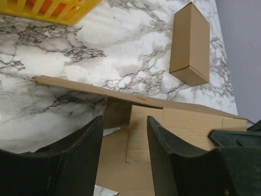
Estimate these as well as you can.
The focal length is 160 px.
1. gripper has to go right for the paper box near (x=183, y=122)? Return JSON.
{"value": true}
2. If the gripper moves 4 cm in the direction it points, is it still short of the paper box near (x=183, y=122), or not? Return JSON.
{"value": false}
